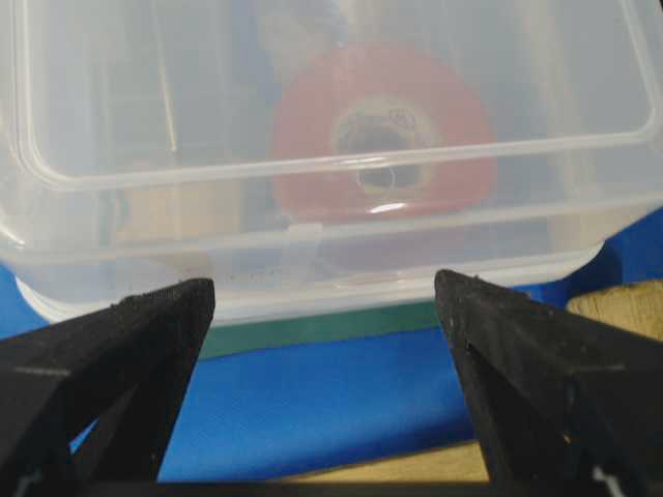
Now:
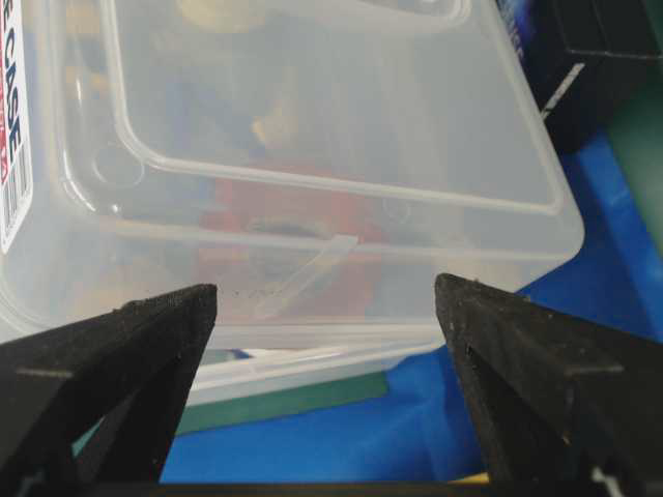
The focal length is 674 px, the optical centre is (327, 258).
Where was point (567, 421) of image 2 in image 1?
on the gripper
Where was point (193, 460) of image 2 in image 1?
[235, 360]
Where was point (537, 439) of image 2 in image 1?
on the gripper
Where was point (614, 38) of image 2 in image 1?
out of view
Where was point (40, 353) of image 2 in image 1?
on the gripper
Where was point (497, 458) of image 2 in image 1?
on the gripper
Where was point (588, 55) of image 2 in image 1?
out of view
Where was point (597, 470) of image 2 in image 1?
on the gripper
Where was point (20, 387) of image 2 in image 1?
on the gripper
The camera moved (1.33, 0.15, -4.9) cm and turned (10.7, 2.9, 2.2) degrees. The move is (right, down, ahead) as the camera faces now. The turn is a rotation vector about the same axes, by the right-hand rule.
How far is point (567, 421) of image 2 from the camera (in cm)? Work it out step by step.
Match in image 1: it moves with the camera, so can't triangulate
Depth by eye: about 8.6 cm
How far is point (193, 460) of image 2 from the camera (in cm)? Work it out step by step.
Match in image 1: (235, 360)
Lens distortion: small
Without the rotation = (235, 360) rotated by (-10.7, -2.9, -2.2) degrees = (201, 500)
Disparity in y = 500 - 460 = 40 px
Pixels from centre = 500 - 258 = 242 px
Depth = (focal length * move down - pixels from centre * move ahead) / disparity = (674 * 0.15 - 242 * (-4.9)) / 40 = (101.1 - (-1185.8)) / 40 = 1286.9 / 40 = 32.2 cm
